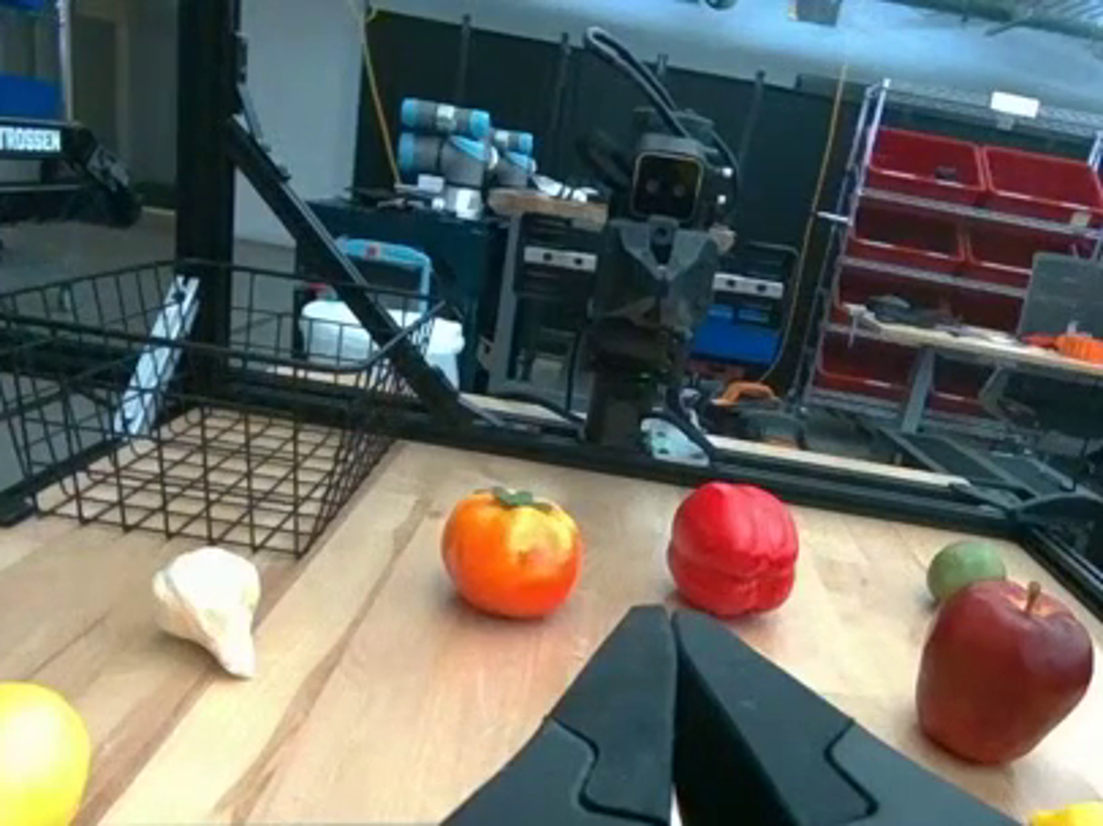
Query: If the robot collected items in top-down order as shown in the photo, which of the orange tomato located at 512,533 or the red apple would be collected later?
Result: The red apple
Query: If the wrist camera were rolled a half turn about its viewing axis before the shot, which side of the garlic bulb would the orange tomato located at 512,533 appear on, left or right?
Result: Left
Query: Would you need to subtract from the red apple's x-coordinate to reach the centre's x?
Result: Yes
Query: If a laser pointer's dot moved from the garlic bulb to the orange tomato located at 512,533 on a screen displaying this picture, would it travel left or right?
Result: Right
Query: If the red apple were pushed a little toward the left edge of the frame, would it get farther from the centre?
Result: No
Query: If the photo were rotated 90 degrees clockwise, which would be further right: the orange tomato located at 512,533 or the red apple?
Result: The orange tomato
